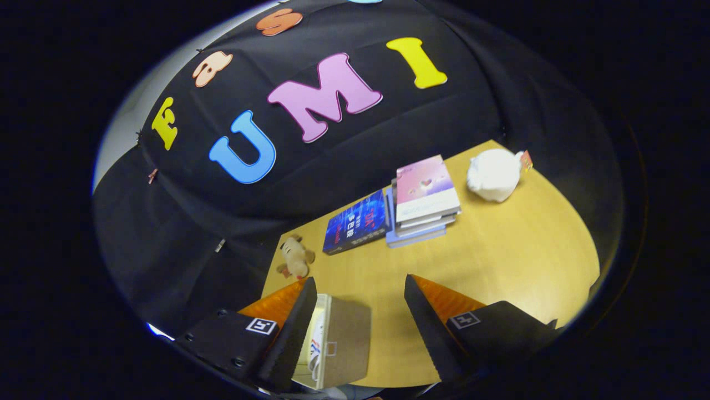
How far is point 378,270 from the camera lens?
45.8 cm

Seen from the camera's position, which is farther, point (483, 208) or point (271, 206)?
point (271, 206)

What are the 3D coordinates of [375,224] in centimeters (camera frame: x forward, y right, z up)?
(50.2, 4.3, -5.3)

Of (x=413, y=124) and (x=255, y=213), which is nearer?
(x=413, y=124)

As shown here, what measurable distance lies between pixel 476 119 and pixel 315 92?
2.097 ft

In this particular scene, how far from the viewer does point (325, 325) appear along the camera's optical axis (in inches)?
9.53

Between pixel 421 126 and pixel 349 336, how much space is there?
2.477ft

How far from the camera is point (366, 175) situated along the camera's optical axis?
737mm

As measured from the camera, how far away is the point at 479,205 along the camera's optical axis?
1.378 ft

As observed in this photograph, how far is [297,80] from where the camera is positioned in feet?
1.53

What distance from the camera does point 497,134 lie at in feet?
1.90

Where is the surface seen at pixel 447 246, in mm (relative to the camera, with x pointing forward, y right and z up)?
(396, 211, -108)

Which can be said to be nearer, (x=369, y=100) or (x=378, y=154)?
(x=369, y=100)

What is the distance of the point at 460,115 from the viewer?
55.0 centimetres

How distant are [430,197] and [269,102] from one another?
67.5 centimetres

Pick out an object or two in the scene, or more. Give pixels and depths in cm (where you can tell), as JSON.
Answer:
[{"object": "white plush toy", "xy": [493, 175], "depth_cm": 34.3}, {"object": "small tan plush toy", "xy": [295, 256], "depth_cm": 62.0}, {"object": "storage box", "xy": [338, 344]}, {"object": "yellow wooden table", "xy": [499, 261], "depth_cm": 28.5}, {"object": "blue book", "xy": [356, 222], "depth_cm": 57.1}]

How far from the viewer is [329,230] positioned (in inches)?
25.55

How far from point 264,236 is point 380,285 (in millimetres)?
876
